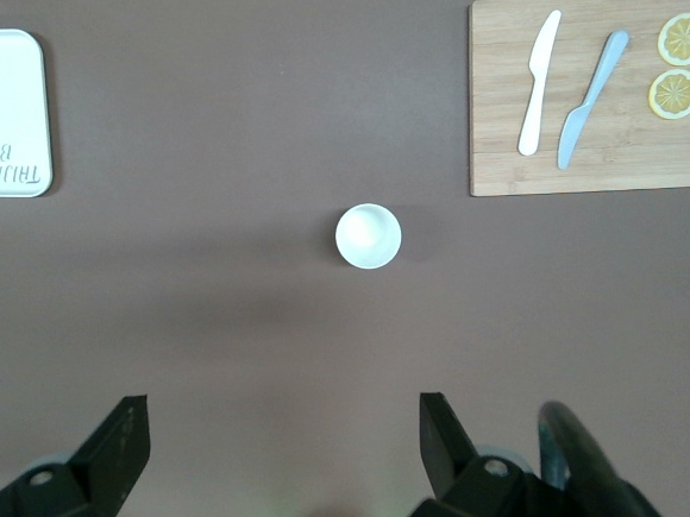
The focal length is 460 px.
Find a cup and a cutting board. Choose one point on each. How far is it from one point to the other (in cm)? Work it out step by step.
Cup: pixel (368, 232), depth ≈ 60.2 cm
Cutting board: pixel (629, 149), depth ≈ 57.5 cm
Gap in the image plane ≈ 34.4 cm
Depth gap = 60.2 - 57.5 = 2.7 cm
Straight-line distance = √(gap in the image plane² + depth gap²) = √(34.4² + 2.7²) = 34.5 cm
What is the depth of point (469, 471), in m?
0.105
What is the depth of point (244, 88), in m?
0.602
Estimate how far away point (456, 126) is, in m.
0.593
